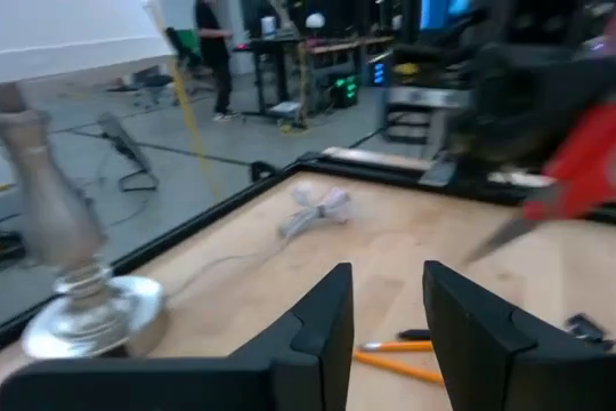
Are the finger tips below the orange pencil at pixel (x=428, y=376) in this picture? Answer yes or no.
No.
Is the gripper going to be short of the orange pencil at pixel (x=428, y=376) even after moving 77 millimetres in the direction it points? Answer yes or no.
Yes.
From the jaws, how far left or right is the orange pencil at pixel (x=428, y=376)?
For the orange pencil at pixel (x=428, y=376): 63 millimetres right.
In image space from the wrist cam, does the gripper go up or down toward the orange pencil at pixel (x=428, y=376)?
Down from the camera's view.
